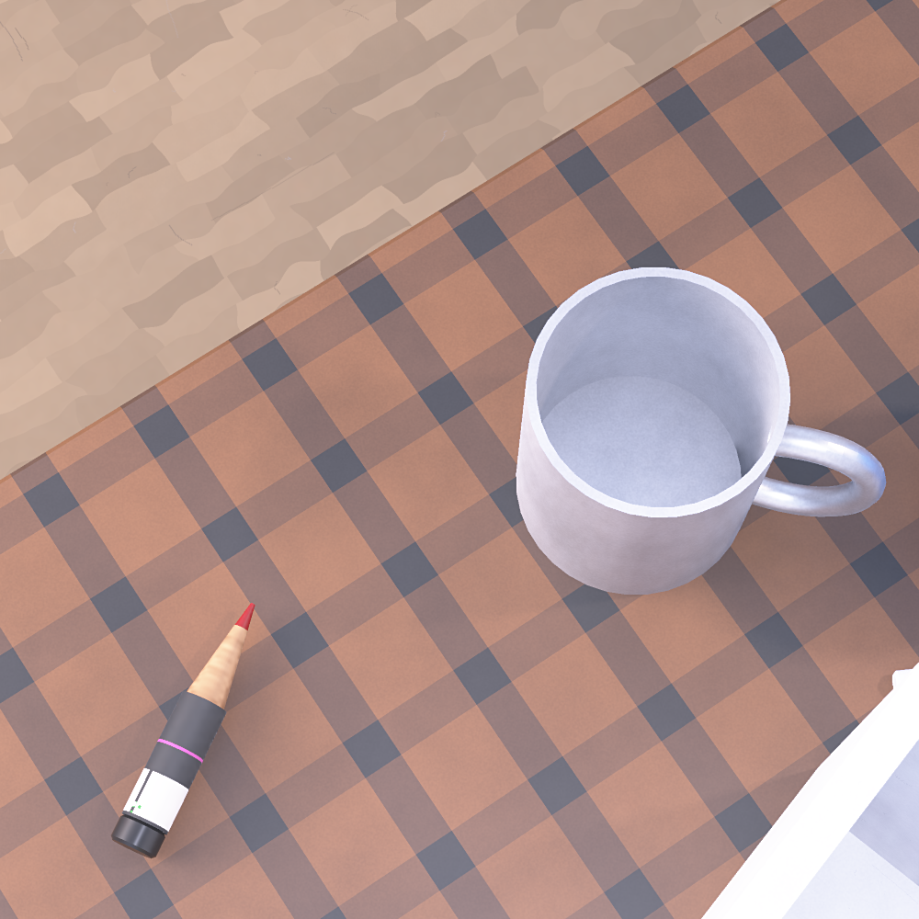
Q: Which is nearest the camera out of the marker at (181,749) and the surface at (500,170)?
A: the marker at (181,749)
Q: Can you tell how far the mug at (663,432) is from the camera?
A: 0.768 m
Q: How far is it from the mug at (663,432) over to the surface at (504,184)?
A: 0.106 m
Q: Could you tell me how far apart the marker at (181,749) and the surface at (702,446) really are?
A: 0.199 m
Q: Give me the depth of the surface at (504,184).
A: 0.799 m
Q: How far is the surface at (880,868) from where the picture was taken?
A: 0.728 m
Q: What is the direct line distance between the surface at (431,486) and the surface at (422,522)?
A: 0.013 m
Q: From the camera's point of view, is the surface at (431,486) more than 1 m away?
A: no
